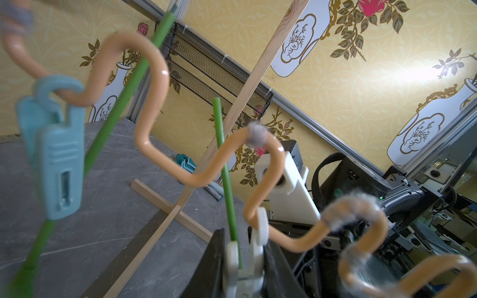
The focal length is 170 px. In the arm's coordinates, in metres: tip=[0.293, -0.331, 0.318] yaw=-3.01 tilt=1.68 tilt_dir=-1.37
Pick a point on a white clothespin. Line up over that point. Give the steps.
White clothespin: pixel (233, 260)
Going straight down, the gripper lands at: (239, 238)
Error right in the picture ≈ -0.008 m
Error up in the picture ≈ -0.019 m
Picture right, in the arm's axes = (cos(yaw), sin(yaw)) = (cos(-3.01), sin(-3.01)) = (-0.991, -0.131)
Picture up, in the arm's axes = (-sin(yaw), cos(yaw)) = (0.131, -0.991)
Move = error right · picture right + error up · picture up = -0.008 · (-0.991, -0.131) + (-0.019) · (0.131, -0.991) = (0.005, 0.020) m
Goal = tip + move = (0.293, -0.331) + (0.005, 0.020) = (0.298, -0.311) m
Length of the move = √(0.005² + 0.020²) = 0.021 m
Lined up before moving (within 0.02 m)? 0.021 ≥ 0.02, so no
